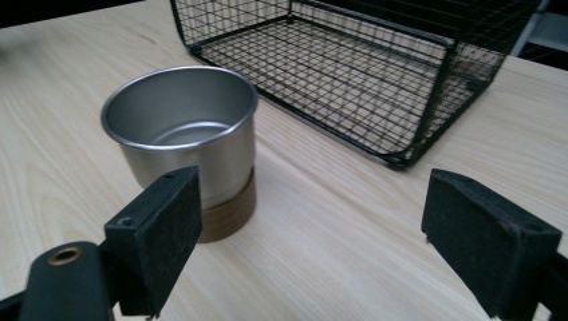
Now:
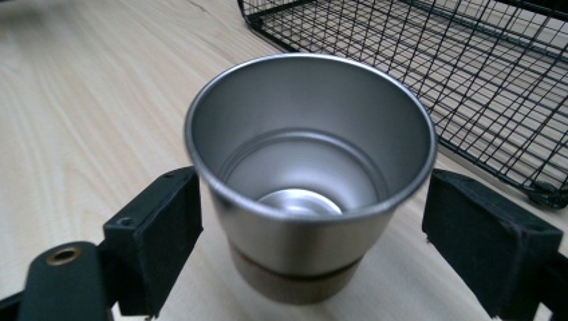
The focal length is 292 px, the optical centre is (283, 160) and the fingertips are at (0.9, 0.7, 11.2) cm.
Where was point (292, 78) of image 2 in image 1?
[187, 83]
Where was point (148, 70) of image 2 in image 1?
[100, 92]
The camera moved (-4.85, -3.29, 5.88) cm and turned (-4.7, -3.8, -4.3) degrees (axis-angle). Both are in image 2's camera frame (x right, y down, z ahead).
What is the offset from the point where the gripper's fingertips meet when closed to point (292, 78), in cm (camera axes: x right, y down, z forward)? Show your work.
In image 1: (187, 83)
Lens distortion: small
Without the rotation = (187, 83) rotated by (4.7, 3.8, 4.3) degrees = (213, 52)
Shift in x = 213 - 292 = -79 px
Pixels from centre = 213 - 283 = -70 px
Depth = (focal length × move right - pixels from centre × move ahead) / shift = (292 × (-4.85) - (-70) × 5.88) / (-79) = (-1416.2 - (-411.6)) / (-79) = -1004.6 / (-79) = 12.7 cm
Right of the camera = (x - centre x) × depth / focal length = (292 - 283) × 12.7 / 292 = 0.4 cm
Down from the camera = (y - centre y) × depth / focal length = (78 - 160) × 12.7 / 292 = -3.6 cm
From the fingertips = (right, down, depth) - fingertips = (0.4, -3.6, 12.7) - (0.9, 0.7, 11.2) = (-0.5, -4.3, 1.5) cm
Between the fingers? no
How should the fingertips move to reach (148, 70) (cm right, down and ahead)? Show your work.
In image 1: (100, 92)
Lens distortion: small
Without the rotation = (100, 92) rotated by (4.7, 3.8, 4.3) degrees = (128, 57)
Shift in x = 128 - 148 = -20 px
Pixels from centre = 128 - 283 = -155 px
Depth = (focal length × move right - pixels from centre × move ahead) / shift = (292 × (-4.85) - (-155) × 5.88) / (-20) = (-1416.2 - (-911.4)) / (-20) = -504.8 / (-20) = 25.2 cm
Right of the camera ≈ -11.8 cm
Down from the camera ≈ -7.8 cm
From the fingertips = (right, down, depth) - fingertips = (-11.8, -7.8, 25.2) - (0.9, 0.7, 11.2) = (-12.7, -8.5, 14.0) cm
Between the fingers? no
